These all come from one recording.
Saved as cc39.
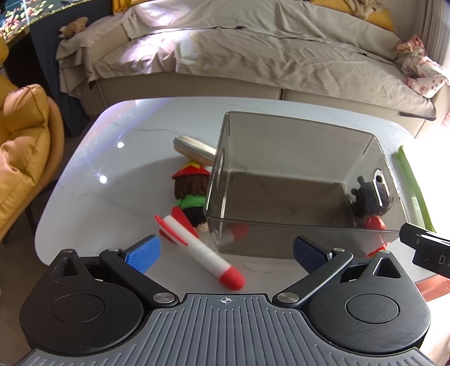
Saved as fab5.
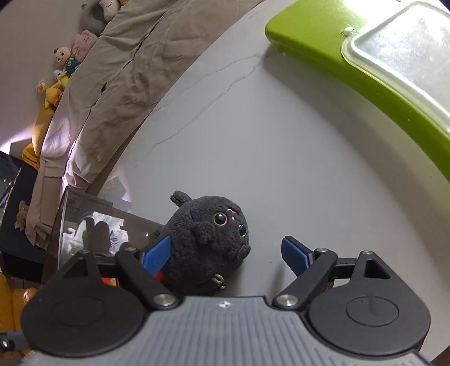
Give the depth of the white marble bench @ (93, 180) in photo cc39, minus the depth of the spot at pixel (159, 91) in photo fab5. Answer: -30.5 cm
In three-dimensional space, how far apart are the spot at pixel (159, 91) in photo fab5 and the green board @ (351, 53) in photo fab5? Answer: ~77.9 cm
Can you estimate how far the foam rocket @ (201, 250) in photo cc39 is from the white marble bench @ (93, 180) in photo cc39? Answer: ~33.2 cm
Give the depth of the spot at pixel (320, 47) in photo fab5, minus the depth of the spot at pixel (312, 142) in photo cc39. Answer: -21.2 cm
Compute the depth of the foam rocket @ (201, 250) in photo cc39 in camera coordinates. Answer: ~32.6 cm
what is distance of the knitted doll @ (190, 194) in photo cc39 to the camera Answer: ~36.6 cm
